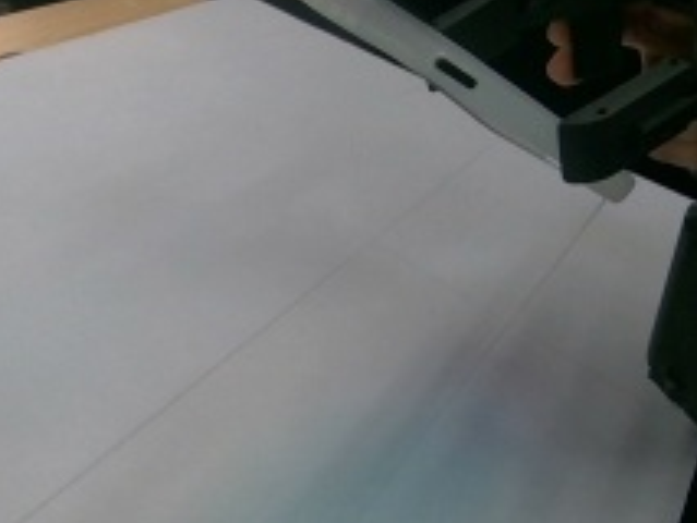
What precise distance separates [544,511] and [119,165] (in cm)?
30.4

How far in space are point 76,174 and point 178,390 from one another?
17.3 cm

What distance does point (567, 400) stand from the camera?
1.230ft

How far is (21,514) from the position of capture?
0.797ft

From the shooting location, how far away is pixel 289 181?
463 mm

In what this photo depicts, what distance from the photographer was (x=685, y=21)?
11.26 inches

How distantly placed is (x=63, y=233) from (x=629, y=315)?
1.096ft

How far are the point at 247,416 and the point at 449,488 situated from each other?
9.3cm

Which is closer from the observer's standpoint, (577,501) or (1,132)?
(577,501)

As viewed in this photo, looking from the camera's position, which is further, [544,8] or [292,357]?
[292,357]

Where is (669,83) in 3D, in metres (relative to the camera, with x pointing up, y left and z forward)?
(0.050, -0.089, 0.214)

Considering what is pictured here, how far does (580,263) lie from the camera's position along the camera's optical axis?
481 millimetres

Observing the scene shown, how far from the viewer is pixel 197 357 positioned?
32.6cm

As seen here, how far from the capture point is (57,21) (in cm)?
61.0

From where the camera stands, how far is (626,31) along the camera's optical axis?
0.294 m

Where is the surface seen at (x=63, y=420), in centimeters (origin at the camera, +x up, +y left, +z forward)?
(-6.6, 11.8, 27.9)

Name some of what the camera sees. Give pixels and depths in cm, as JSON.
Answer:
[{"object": "case", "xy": [413, 44], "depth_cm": 17.4}]
